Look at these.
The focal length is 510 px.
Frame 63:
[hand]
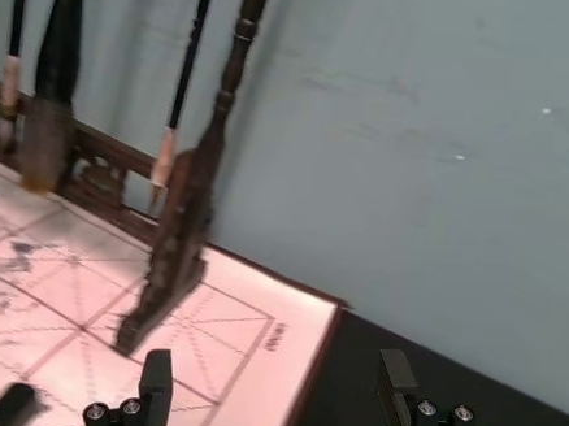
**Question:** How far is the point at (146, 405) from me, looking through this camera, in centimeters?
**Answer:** 14.3 centimeters

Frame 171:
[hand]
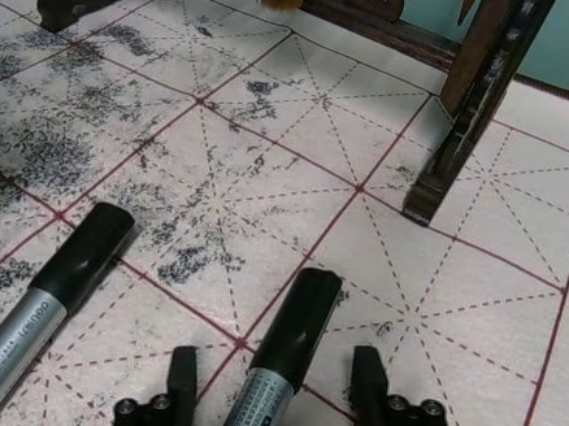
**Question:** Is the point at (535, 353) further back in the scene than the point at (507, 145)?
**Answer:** no

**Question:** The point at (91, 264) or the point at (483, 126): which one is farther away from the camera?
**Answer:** the point at (483, 126)

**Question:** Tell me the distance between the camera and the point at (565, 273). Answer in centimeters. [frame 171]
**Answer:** 23.6 centimeters

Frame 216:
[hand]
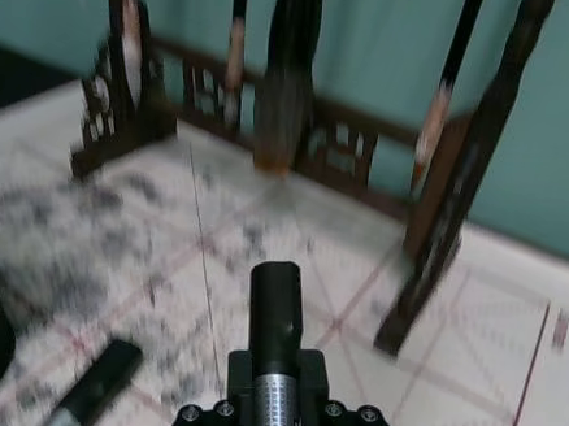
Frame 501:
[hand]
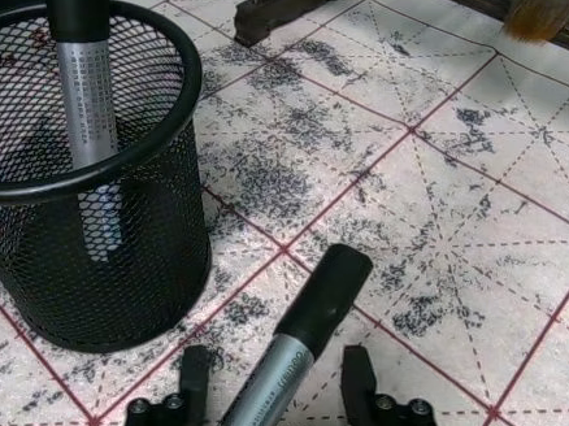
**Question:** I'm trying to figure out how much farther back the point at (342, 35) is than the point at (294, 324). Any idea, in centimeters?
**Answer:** 14.2 centimeters

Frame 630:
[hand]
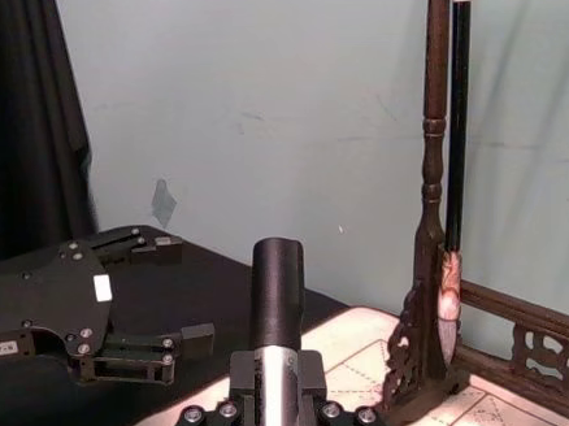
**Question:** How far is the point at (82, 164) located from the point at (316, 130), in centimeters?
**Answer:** 53.3 centimeters

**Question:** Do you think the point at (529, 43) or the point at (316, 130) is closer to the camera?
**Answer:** the point at (529, 43)

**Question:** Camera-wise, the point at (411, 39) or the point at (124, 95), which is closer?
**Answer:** the point at (411, 39)

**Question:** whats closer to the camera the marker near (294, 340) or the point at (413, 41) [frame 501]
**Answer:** the marker near (294, 340)

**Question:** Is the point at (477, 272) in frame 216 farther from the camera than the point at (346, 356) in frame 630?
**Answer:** no

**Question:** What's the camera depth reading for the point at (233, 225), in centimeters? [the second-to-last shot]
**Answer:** 23.3 centimeters

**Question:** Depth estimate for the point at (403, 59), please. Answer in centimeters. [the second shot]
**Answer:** 33.6 centimeters

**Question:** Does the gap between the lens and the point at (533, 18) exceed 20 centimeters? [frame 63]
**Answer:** yes

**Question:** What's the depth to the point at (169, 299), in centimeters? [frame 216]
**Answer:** 25.7 centimeters

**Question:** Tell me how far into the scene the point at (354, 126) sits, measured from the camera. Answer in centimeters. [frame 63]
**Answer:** 39.2 centimeters

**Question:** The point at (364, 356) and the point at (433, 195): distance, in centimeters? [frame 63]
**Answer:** 13.2 centimeters

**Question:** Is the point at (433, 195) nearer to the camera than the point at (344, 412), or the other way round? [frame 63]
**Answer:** the point at (344, 412)

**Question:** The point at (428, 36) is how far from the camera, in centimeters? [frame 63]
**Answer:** 35.9 centimeters

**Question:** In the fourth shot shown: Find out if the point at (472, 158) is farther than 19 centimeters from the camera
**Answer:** yes

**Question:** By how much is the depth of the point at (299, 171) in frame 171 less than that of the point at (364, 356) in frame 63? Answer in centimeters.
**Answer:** 12.5 centimeters

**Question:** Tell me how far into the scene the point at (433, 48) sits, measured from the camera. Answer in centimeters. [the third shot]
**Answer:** 35.7 centimeters

